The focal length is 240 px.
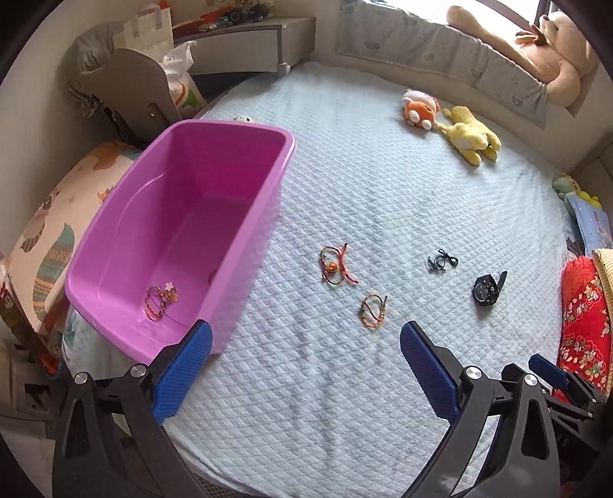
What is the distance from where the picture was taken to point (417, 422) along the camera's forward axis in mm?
306

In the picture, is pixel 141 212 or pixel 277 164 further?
pixel 141 212

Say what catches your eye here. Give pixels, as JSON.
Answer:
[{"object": "grey chair", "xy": [127, 92]}, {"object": "orange braided bracelet", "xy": [374, 310]}, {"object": "purple plastic bin", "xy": [268, 215]}, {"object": "patterned pillow", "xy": [58, 230]}, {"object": "red patterned cloth", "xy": [584, 318]}, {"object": "red cord bracelet", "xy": [336, 265]}]

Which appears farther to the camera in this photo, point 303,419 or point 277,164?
point 303,419

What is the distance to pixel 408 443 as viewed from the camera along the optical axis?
0.949 feet

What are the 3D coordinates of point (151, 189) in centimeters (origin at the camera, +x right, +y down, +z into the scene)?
(-27.7, -12.0, 34.1)

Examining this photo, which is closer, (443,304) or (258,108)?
(443,304)

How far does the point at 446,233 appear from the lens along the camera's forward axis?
0.470 m

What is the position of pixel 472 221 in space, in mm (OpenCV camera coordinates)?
(430, -90, 494)

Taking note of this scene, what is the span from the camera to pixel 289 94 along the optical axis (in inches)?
27.56

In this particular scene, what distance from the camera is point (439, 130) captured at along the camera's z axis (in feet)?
2.150

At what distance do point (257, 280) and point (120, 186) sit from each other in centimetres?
29.2

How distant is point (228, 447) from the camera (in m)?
0.279

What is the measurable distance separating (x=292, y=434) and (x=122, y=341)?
28.6 cm

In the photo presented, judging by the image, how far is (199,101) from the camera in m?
0.711

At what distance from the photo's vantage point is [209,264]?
0.417 m

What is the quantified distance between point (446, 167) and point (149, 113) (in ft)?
3.284

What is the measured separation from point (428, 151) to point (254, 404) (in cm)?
77.6
